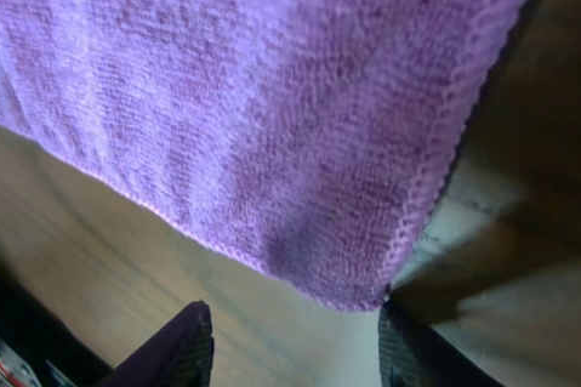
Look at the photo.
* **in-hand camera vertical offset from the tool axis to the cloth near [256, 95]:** Up 54 millimetres.
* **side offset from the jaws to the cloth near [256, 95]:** Left 8 millimetres.
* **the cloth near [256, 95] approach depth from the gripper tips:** 13 millimetres.
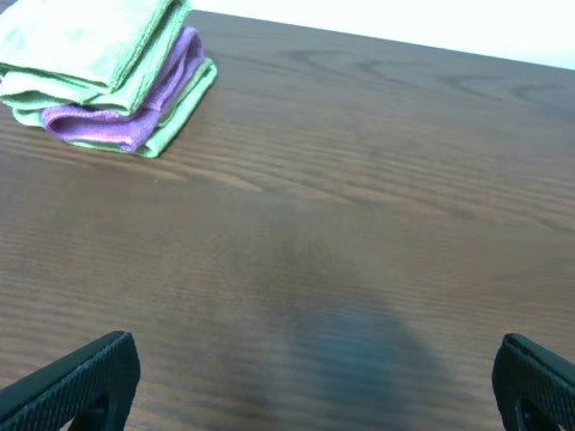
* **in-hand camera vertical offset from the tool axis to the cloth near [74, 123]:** Up 6 millimetres.
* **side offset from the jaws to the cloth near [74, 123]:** Left 183 millimetres.
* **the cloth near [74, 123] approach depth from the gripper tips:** 225 millimetres.
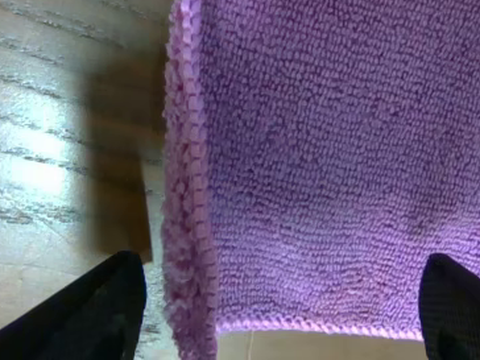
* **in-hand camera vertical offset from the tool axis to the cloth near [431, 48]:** Up 46 millimetres.
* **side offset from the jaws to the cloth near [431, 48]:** Right 34 millimetres.
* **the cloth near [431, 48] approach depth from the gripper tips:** 21 millimetres.
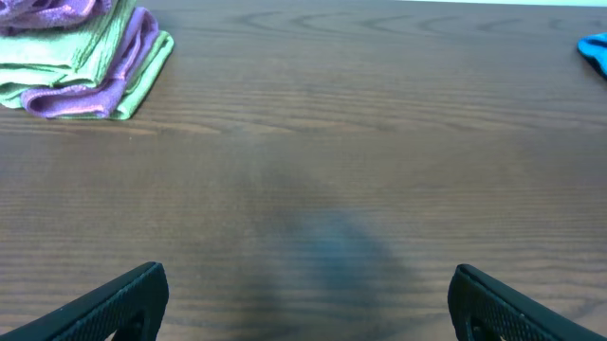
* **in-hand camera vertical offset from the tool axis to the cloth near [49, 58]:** Up 45 millimetres.
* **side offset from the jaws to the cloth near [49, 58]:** Left 210 millimetres.
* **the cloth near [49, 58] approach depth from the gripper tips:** 194 millimetres.
